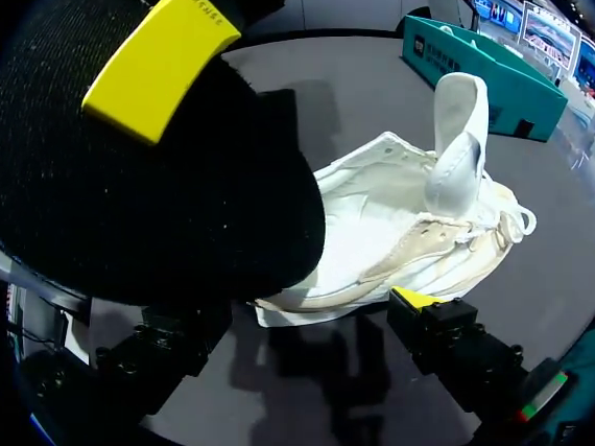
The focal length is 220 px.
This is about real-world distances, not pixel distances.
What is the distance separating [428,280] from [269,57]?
680mm

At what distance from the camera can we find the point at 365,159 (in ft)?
0.43

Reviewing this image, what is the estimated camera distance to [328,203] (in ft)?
0.54

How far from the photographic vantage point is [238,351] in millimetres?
173

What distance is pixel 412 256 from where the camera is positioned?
0.320 ft

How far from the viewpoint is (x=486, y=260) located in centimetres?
13.1

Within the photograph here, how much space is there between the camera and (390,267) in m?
0.10

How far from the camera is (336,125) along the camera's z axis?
0.992 ft

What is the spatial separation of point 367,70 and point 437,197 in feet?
1.58

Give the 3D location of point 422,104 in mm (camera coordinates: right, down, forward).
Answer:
(225, -213, 314)

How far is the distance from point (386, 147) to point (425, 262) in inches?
2.74

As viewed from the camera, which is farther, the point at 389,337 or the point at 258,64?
the point at 258,64

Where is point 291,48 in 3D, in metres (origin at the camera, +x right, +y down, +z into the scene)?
(-0.027, -0.558, 0.551)

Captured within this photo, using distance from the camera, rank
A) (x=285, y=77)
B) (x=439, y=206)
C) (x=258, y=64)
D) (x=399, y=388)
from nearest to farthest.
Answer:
(x=439, y=206) < (x=399, y=388) < (x=285, y=77) < (x=258, y=64)

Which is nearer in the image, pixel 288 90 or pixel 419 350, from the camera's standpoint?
pixel 419 350

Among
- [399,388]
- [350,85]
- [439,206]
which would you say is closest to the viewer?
[439,206]

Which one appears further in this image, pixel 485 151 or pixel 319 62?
pixel 319 62

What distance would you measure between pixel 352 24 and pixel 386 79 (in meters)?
2.24

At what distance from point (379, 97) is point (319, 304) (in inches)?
14.71

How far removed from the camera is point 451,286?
0.430ft

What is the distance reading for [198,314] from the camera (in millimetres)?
76

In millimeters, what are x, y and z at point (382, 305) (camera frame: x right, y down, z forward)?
(74, 74, 176)

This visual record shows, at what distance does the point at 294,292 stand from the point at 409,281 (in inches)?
2.61
